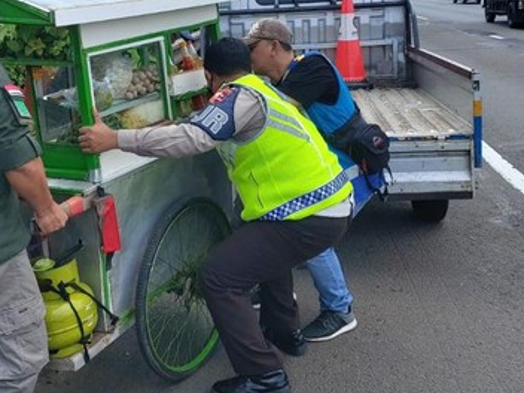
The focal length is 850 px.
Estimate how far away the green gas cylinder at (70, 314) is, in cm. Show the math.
Edges: (49, 259), (66, 357)
True span ≈ 39.5 cm
Span in pixels = √((66 - 49)² + (357 - 259)²) = 99 px
Distance = focal length × true span / span in pixels = 850 × 39.5 / 99 = 339.1 cm
